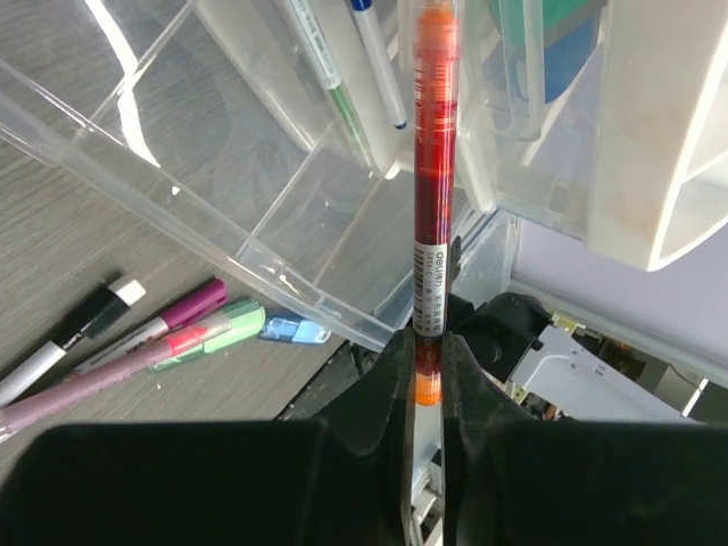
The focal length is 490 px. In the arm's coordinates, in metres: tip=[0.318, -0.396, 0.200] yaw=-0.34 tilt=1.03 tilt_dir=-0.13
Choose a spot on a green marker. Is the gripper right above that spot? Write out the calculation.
Green marker: at (303, 27)
Where the gripper would land: (97, 187)
Offset right in the picture ≈ 0.062 m
Offset up in the picture ≈ 0.062 m
Picture right, in the arm's axes = (cos(yaw), sin(yaw)) = (cos(-0.34), sin(-0.34)) = (0.943, -0.333)
Picture up, in the arm's axes = (-sin(yaw), cos(yaw)) = (0.333, 0.943)
Move = offset right × picture right + offset up × picture up = 0.062 × (0.943, -0.333) + 0.062 × (0.333, 0.943) = (0.079, 0.038) m
Target = tip + move = (0.318, -0.396) + (0.079, 0.038) = (0.397, -0.358) m
Distance to move = √(0.079² + 0.038²) = 0.088 m
Lined up (within 0.02 m)? 0.088 ≥ 0.02, so no
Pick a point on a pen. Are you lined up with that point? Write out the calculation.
Pen: at (18, 415)
Where the gripper would land: (97, 187)
Offset right in the picture ≈ -0.074 m
Offset up in the picture ≈ -0.077 m
Picture right, in the arm's axes = (cos(yaw), sin(yaw)) = (cos(-0.34), sin(-0.34)) = (0.943, -0.333)
Picture up, in the arm's axes = (-sin(yaw), cos(yaw)) = (0.333, 0.943)
Move = offset right × picture right + offset up × picture up = -0.074 × (0.943, -0.333) + (-0.077) × (0.333, 0.943) = (-0.095, -0.048) m
Target = tip + move = (0.318, -0.396) + (-0.095, -0.048) = (0.223, -0.444) m
Distance to move = √((-0.095)² + (-0.048)²) = 0.106 m
Lined up (within 0.02 m)? 0.106 ≥ 0.02, so no
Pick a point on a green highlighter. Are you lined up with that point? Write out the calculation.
Green highlighter: at (246, 312)
Where the gripper would land: (97, 187)
Offset right in the picture ≈ 0.050 m
Offset up in the picture ≈ -0.119 m
Picture right, in the arm's axes = (cos(yaw), sin(yaw)) = (cos(-0.34), sin(-0.34)) = (0.943, -0.333)
Picture up, in the arm's axes = (-sin(yaw), cos(yaw)) = (0.333, 0.943)
Move = offset right × picture right + offset up × picture up = 0.050 × (0.943, -0.333) + (-0.119) × (0.333, 0.943) = (0.008, -0.129) m
Target = tip + move = (0.318, -0.396) + (0.008, -0.129) = (0.326, -0.525) m
Distance to move = √(0.008² + (-0.129)²) = 0.129 m
Lined up (within 0.02 m)? 0.129 ≥ 0.02, so no
